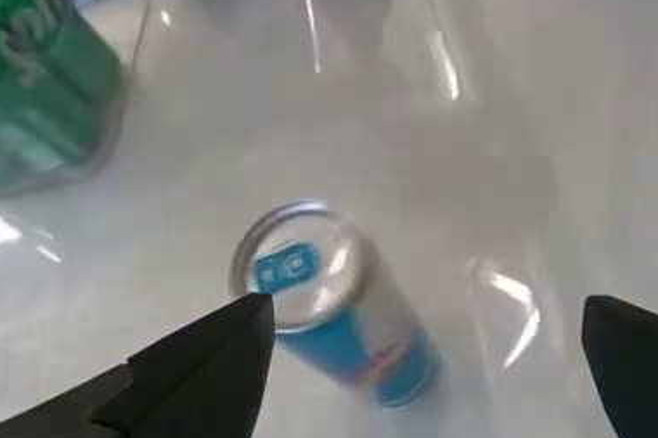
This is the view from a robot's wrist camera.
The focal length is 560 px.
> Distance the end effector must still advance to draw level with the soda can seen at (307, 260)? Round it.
Roughly 8 cm.
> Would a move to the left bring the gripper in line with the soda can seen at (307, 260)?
Yes.
